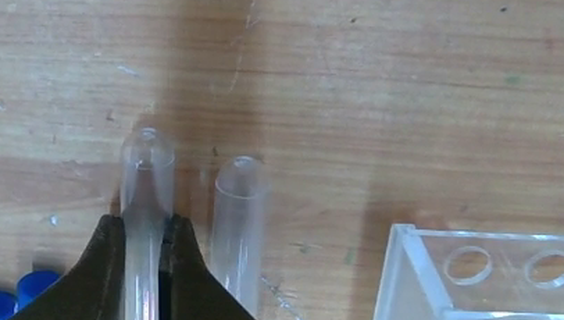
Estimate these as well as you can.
### camera to point <45, 284> distance pls
149 mm

### camera to point <336, 16> distance pls
127 mm

### camera to point <238, 116> distance pls
136 mm

### camera to point <307, 112> distance pls
137 mm

